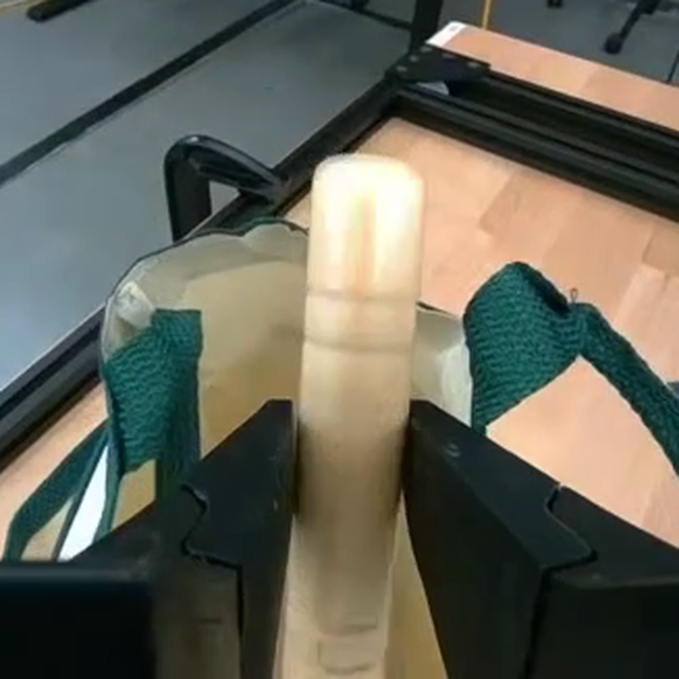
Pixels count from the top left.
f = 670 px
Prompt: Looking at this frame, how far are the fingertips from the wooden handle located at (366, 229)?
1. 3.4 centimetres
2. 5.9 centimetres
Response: 1. 3.4 centimetres

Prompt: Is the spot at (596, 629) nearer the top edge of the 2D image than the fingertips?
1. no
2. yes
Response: 1. no

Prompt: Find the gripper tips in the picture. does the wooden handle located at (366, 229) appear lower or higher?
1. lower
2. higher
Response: 2. higher

